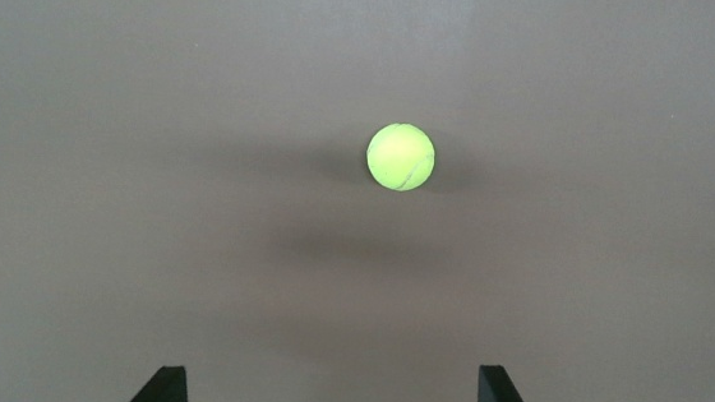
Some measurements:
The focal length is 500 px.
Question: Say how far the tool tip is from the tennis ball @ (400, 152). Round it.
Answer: 0.32 m

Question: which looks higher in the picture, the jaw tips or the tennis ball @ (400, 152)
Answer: the tennis ball @ (400, 152)

